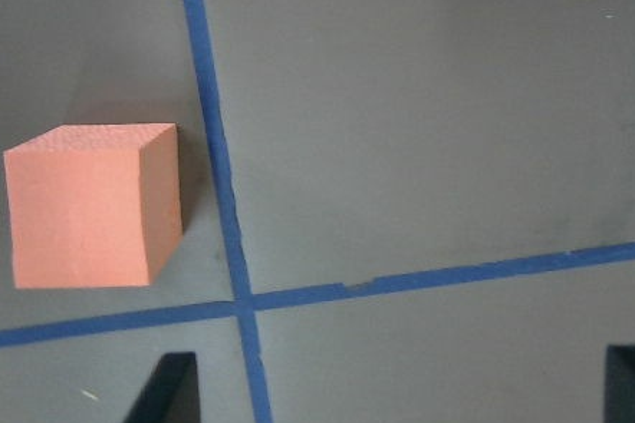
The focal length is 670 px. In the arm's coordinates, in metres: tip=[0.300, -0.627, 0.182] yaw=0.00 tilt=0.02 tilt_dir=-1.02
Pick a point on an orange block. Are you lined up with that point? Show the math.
Orange block: at (95, 204)
Spot straight below the gripper: (369, 191)
Offset right in the image: about -0.119 m
Offset up in the image: about 0.011 m
Image right, in the arm's axes = (cos(yaw), sin(yaw)) = (cos(0.00), sin(0.00)) = (1.000, 0.000)
Image up, in the arm's axes = (-sin(yaw), cos(yaw)) = (0.000, 1.000)
Move = offset right * image right + offset up * image up = -0.119 * (1.000, 0.000) + 0.011 * (0.000, 1.000) = (-0.119, 0.011) m
Goal = tip + move = (0.300, -0.627) + (-0.119, 0.011) = (0.181, -0.616) m
Distance to move = sqrt((-0.119)^2 + 0.011^2) = 0.120 m
Lined up (within 0.02 m)? 0.120 >= 0.02, so no
